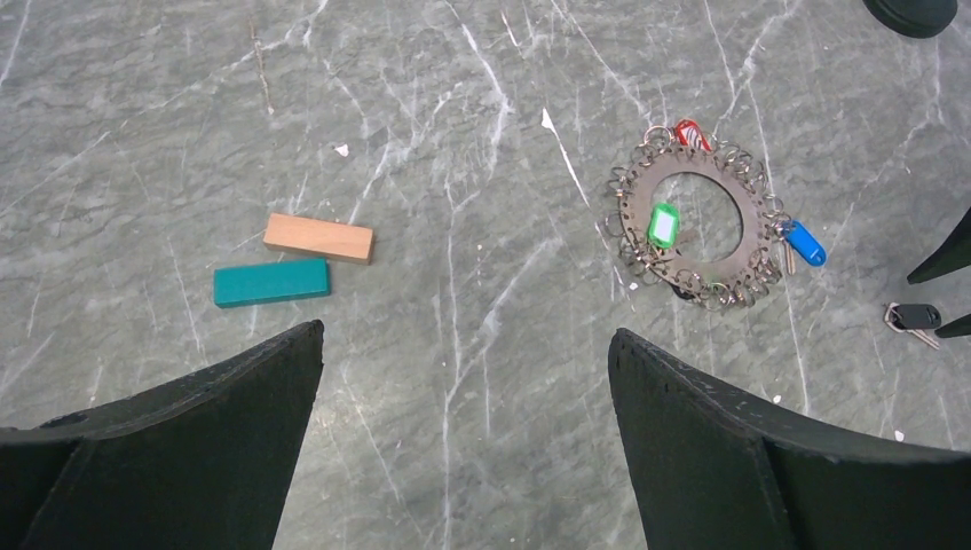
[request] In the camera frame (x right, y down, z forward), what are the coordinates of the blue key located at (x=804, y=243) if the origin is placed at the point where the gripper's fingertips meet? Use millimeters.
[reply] (287, -48, 281)
